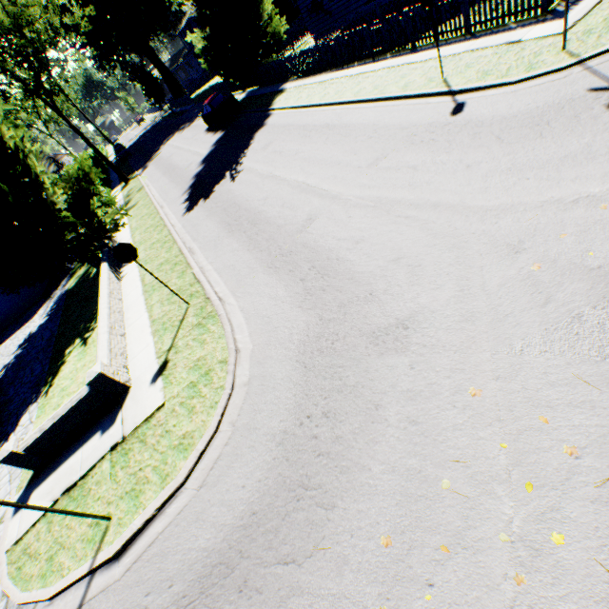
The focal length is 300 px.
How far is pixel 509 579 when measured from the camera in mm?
2754

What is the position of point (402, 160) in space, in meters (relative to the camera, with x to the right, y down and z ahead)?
(2.54, -3.72, 7.85)

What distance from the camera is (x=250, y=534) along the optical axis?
13.4 ft

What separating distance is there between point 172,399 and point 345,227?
545 centimetres

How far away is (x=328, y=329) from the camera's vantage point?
5598 mm

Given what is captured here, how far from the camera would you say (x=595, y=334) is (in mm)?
3555

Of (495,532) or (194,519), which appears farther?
(194,519)

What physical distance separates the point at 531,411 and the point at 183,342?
22.8 feet

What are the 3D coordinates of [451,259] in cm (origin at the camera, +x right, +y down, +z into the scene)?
(251, -77, 520)

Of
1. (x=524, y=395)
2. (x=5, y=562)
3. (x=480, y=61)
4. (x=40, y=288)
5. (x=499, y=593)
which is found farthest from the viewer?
(x=40, y=288)

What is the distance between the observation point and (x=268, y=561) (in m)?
3.79

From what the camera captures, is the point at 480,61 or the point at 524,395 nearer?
the point at 524,395

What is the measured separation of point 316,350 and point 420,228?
3.16 metres

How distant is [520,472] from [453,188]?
5.20 meters

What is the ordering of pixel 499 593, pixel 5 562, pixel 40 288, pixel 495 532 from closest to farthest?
pixel 499 593
pixel 495 532
pixel 5 562
pixel 40 288

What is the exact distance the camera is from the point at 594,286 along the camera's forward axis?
3.86 metres

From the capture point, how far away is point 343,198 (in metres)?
8.13

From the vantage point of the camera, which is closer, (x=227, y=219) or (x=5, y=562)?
(x=5, y=562)

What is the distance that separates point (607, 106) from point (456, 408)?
6361 mm

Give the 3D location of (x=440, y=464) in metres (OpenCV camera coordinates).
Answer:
(1.57, 1.86, 3.52)

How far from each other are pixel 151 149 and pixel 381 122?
1394 inches

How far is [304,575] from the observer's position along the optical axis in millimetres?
3521

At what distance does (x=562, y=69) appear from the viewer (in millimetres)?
6793
